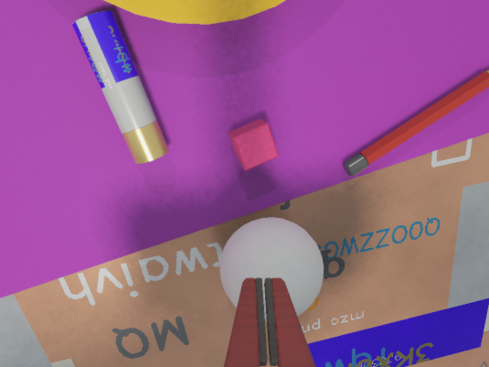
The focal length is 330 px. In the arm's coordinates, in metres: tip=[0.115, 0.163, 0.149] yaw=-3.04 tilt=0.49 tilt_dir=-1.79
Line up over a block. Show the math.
Block: at (253, 144)
Going straight down, the gripper lands at: (228, 198)
Gap right in the picture ≈ 0.011 m
Gap up in the picture ≈ 0.035 m
Picture right, in the arm's axes = (cos(yaw), sin(yaw)) = (cos(-3.04), sin(-3.04)) = (-0.995, -0.101)
Picture up, in the arm's axes = (-sin(yaw), cos(yaw)) = (0.101, -0.995)
Move = gap right × picture right + gap up × picture up = 0.011 × (-0.995, -0.101) + 0.035 × (0.101, -0.995) = (-0.007, -0.036) m
Target = tip + move = (0.115, 0.163) + (-0.007, -0.036) = (0.108, 0.127) m
Length of the move = √((-0.007)² + (-0.036)²) = 0.037 m
Lined up before the move (within 0.02 m)? 0.037 ≥ 0.02, so no
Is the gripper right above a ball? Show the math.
Ball: at (273, 259)
Going straight down, the gripper lands at: (228, 198)
Gap right in the picture ≈ 0.014 m
Gap up in the picture ≈ -0.013 m
Picture right, in the arm's axes = (cos(yaw), sin(yaw)) = (cos(-3.04), sin(-3.04)) = (-0.995, -0.101)
Picture up, in the arm's axes = (-sin(yaw), cos(yaw)) = (0.101, -0.995)
Move = gap right × picture right + gap up × picture up = 0.014 × (-0.995, -0.101) + (-0.013) × (0.101, -0.995) = (-0.015, 0.012) m
Target = tip + move = (0.115, 0.163) + (-0.015, 0.012) = (0.100, 0.175) m
Length of the move = √((-0.015)² + 0.012²) = 0.019 m
Lined up (within 0.02 m)? 0.019 < 0.02, so yes
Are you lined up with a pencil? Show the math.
Pencil: at (426, 118)
Going straight down, the gripper lands at: (228, 198)
Gap right in the picture ≈ 0.110 m
Gap up in the picture ≈ 0.044 m
Picture right, in the arm's axes = (cos(yaw), sin(yaw)) = (cos(-3.04), sin(-3.04)) = (-0.995, -0.101)
Picture up, in the arm's axes = (-sin(yaw), cos(yaw)) = (0.101, -0.995)
Move = gap right × picture right + gap up × picture up = 0.110 × (-0.995, -0.101) + 0.044 × (0.101, -0.995) = (-0.105, -0.055) m
Target = tip + move = (0.115, 0.163) + (-0.105, -0.055) = (0.010, 0.108) m
Length of the move = √((-0.105)² + (-0.055)²) = 0.119 m
Lined up (within 0.02 m)? 0.119 ≥ 0.02, so no
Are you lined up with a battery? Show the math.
Battery: at (121, 85)
Going straight down, the gripper lands at: (228, 198)
Gap right in the picture ≈ -0.051 m
Gap up in the picture ≈ 0.063 m
Picture right, in the arm's axes = (cos(yaw), sin(yaw)) = (cos(-3.04), sin(-3.04)) = (-0.995, -0.101)
Picture up, in the arm's axes = (-sin(yaw), cos(yaw)) = (0.101, -0.995)
Move = gap right × picture right + gap up × picture up = -0.051 × (-0.995, -0.101) + 0.063 × (0.101, -0.995) = (0.057, -0.058) m
Target = tip + move = (0.115, 0.163) + (0.057, -0.058) = (0.172, 0.105) m
Length of the move = √(0.057² + (-0.058)²) = 0.081 m
Lined up (within 0.02 m)? 0.081 ≥ 0.02, so no
